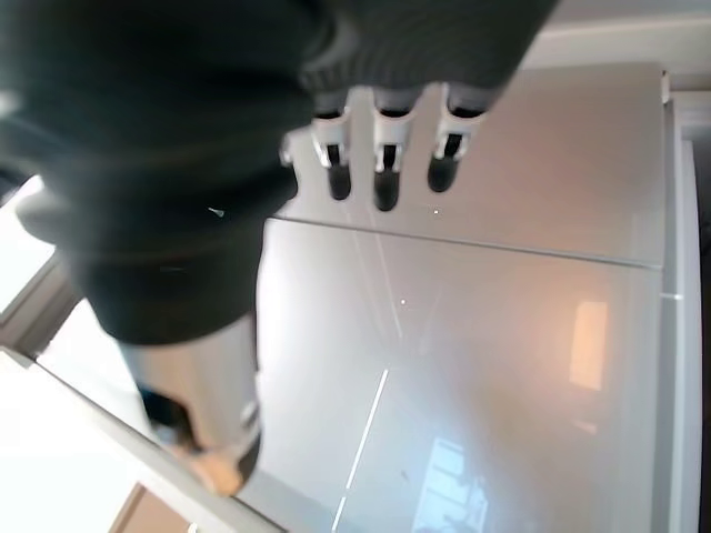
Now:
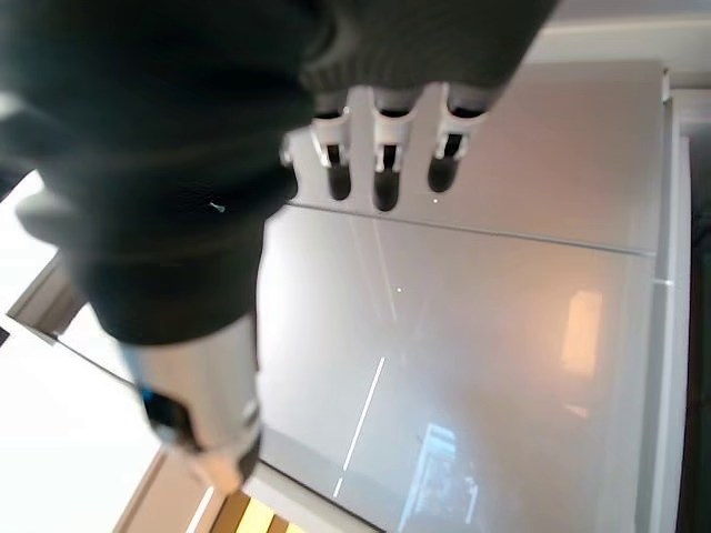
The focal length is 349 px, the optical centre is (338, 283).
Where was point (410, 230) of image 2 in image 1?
[409, 240]
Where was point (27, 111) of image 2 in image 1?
on the gripper
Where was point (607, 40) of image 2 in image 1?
[605, 43]
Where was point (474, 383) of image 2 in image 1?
[478, 400]
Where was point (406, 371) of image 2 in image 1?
[406, 387]
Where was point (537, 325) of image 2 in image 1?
[540, 339]
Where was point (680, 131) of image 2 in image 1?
[682, 135]
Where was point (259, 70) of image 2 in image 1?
on the gripper
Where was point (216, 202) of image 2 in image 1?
on the gripper
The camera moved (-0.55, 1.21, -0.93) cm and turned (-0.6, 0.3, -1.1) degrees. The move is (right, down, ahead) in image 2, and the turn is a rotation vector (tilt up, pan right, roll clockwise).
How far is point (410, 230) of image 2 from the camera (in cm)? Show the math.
Same point in image 1: (409, 240)
Lens distortion: small
Without the rotation = (409, 240) rotated by (0.6, -0.3, 1.1) degrees = (408, 238)
Parallax in y = 238 - 230 = 8 px, too small to triangulate
Depth ≈ 50.1 cm
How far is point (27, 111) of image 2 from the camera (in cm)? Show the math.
Same point in image 1: it moves with the camera, so can't triangulate
Depth ≈ 4.4 cm
